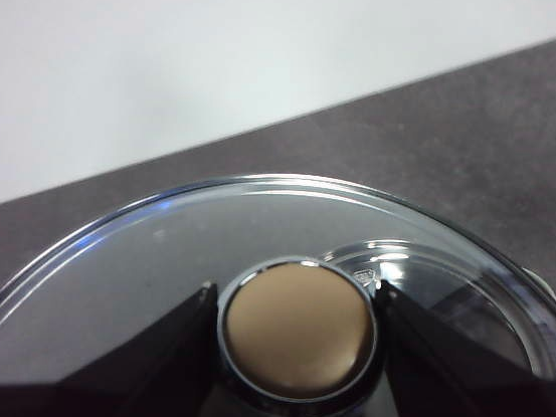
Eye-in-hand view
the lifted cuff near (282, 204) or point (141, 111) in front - no lifted cuff visible
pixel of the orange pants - not in view
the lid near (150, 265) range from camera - 19.3 cm
